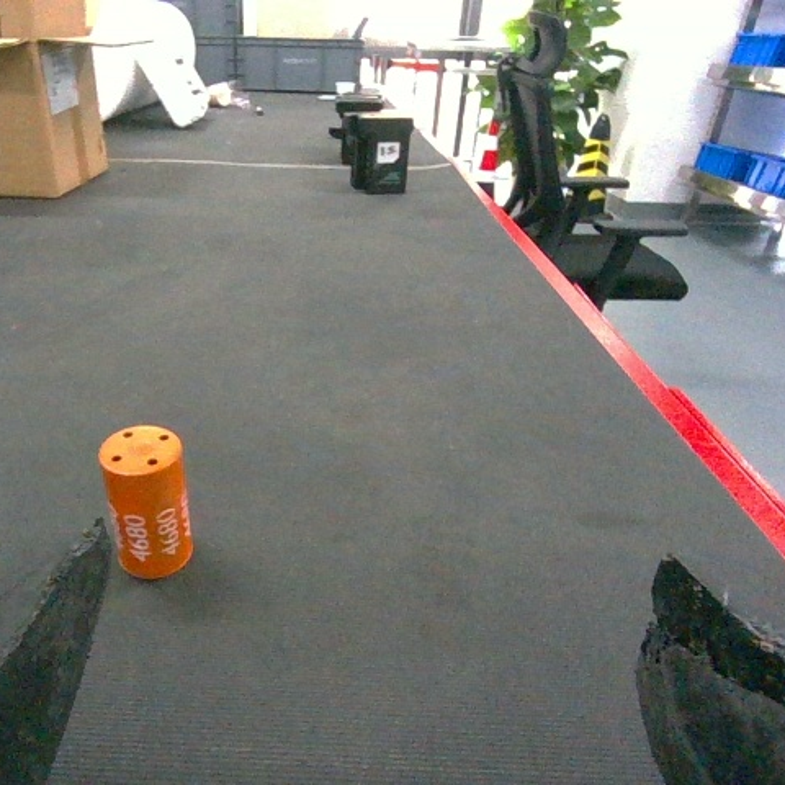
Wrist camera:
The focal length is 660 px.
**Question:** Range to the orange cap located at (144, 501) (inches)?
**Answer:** 14.0 in

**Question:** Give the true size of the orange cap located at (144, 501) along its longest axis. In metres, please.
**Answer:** 0.092 m

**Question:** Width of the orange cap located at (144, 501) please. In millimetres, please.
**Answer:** 42 mm

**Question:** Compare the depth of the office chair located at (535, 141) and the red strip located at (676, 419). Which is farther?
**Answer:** The office chair

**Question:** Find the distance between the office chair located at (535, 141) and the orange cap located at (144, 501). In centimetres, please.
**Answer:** 184.6 cm

